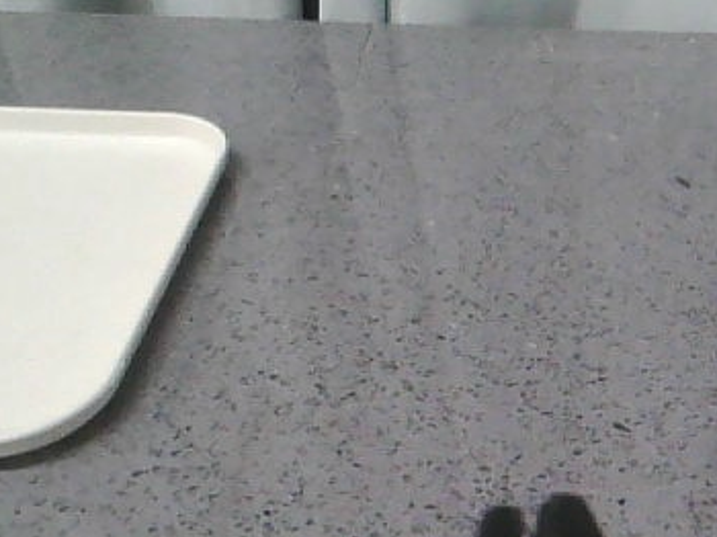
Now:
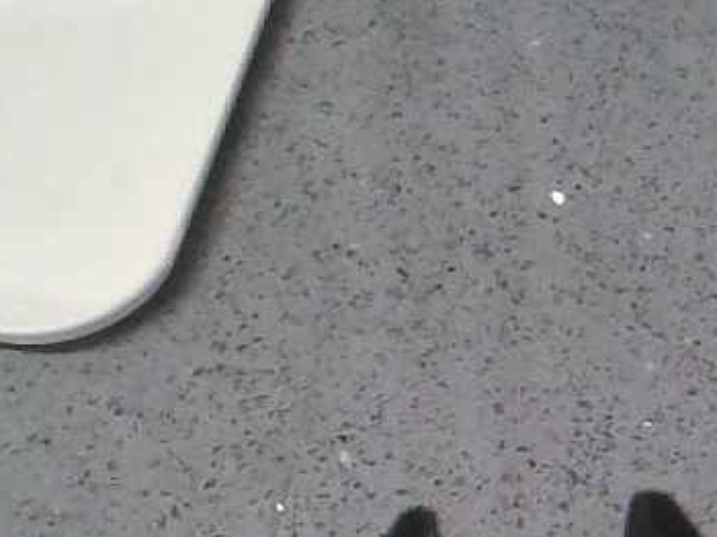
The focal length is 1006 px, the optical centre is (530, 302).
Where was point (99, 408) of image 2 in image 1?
[45, 508]
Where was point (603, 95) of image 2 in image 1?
[488, 253]
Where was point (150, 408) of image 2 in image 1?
[92, 504]
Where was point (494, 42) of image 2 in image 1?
[394, 224]
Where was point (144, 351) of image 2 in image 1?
[87, 462]
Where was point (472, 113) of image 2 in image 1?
[378, 272]
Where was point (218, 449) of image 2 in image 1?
[153, 530]
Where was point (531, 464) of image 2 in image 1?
[438, 517]
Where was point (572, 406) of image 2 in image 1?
[472, 471]
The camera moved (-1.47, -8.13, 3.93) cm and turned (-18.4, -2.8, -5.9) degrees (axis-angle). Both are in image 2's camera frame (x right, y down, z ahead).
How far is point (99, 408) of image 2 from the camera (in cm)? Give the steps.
Same point in image 1: (45, 508)
Lens distortion: small
Corrected for the turn = (45, 508) rotated by (18.4, 2.8, 5.9) degrees = (105, 134)
Shift in y = 134 - 408 = -274 px
Pixels from centre = 134 - 302 = -168 px
Depth = (focal length * move down - pixels from centre * move ahead) / shift = (1006 * (-8.13) - (-168) * 3.93) / (-274) = (-8178.78 - (-660.24)) / (-274) = -7518.54 / (-274) = 27.4 cm
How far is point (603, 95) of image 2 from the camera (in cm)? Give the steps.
Same point in image 1: (488, 253)
Lens distortion: small
Corrected for the turn = (488, 253) rotated by (18.4, 2.8, 5.9) degrees = (559, -89)
Shift in y = -89 - 95 = -184 px
Pixels from centre = -89 - 302 = -391 px
Depth = (focal length * move down - pixels from centre * move ahead) / shift = (1006 * (-8.13) - (-391) * 3.93) / (-184) = (-8178.78 - (-1536.63)) / (-184) = -6642.15 / (-184) = 36.1 cm
